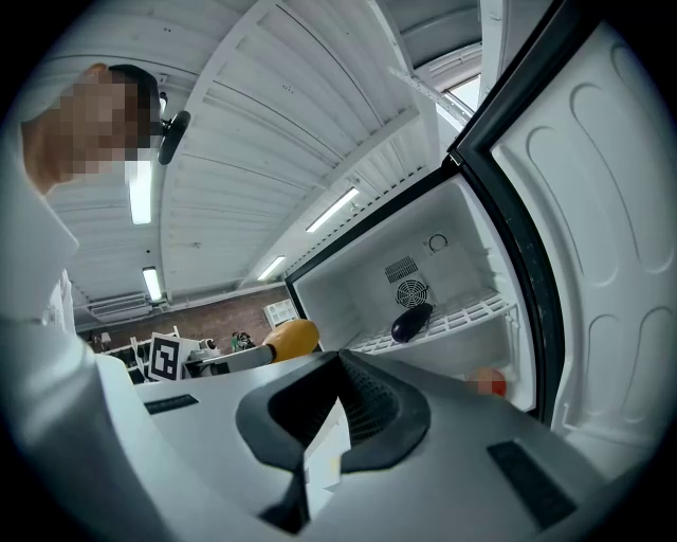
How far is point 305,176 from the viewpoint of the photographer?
2054mm

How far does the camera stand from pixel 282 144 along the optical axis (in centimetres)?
144.0

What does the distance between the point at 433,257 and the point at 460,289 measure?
106mm

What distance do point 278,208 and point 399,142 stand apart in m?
2.222

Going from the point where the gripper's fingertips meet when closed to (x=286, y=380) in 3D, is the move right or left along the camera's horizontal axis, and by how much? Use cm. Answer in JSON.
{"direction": "left", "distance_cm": 1.9}

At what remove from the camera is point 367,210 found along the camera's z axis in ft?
12.435

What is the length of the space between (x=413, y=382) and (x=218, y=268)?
13.293 feet

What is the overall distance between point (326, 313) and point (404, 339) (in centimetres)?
20.4

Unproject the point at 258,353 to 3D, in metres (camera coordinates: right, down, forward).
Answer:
(-0.103, 0.104, 0.177)

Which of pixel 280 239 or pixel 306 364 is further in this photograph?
pixel 280 239

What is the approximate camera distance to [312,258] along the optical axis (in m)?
0.317

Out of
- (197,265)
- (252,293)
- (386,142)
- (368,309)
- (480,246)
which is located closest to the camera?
(480,246)

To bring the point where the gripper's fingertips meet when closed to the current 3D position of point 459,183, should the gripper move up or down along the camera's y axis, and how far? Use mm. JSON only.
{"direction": "up", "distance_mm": 171}

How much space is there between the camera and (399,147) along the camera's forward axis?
2.167 m

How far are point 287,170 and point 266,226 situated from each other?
1.181 metres

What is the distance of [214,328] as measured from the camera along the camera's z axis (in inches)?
130.32

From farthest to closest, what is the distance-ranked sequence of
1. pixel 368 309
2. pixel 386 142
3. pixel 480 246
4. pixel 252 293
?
pixel 252 293 > pixel 386 142 > pixel 368 309 > pixel 480 246

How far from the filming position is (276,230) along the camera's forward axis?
9.581ft

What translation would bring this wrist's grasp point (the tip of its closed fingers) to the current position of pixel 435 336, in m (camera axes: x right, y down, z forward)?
(0.153, 0.047, 0.109)

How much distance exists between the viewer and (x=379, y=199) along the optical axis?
3.599 metres

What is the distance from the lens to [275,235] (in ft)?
9.719

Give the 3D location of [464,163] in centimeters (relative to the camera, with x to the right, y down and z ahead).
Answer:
(13.8, -11.9, 13.0)

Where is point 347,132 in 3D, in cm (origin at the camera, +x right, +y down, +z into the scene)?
(9.2, -171.9, 162.6)

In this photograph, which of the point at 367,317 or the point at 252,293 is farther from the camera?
the point at 252,293

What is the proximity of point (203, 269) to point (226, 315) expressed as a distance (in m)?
1.535

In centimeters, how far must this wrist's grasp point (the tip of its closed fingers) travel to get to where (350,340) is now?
32.9

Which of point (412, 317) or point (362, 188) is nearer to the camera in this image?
point (412, 317)
